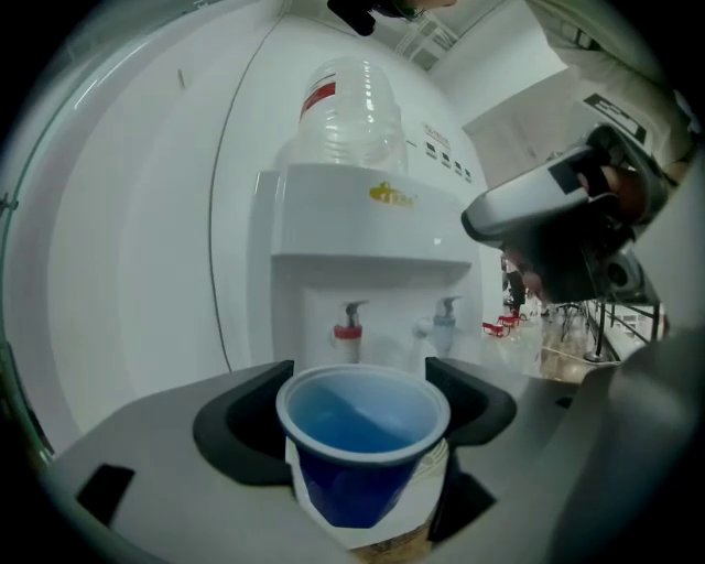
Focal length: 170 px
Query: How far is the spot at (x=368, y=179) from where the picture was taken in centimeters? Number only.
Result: 16.5
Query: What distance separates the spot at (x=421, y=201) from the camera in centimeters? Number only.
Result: 18.1
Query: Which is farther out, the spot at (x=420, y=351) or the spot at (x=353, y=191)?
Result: spot at (x=420, y=351)
